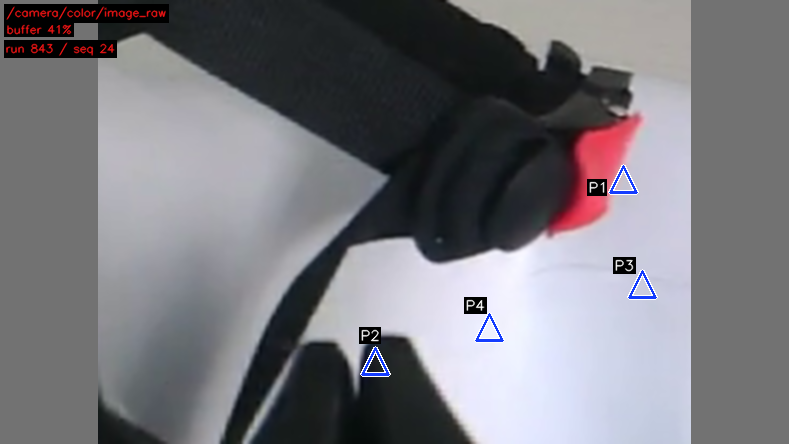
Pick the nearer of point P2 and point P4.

point P2

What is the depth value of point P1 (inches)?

10.5

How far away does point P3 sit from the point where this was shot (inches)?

10.4

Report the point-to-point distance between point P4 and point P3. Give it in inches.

1.5

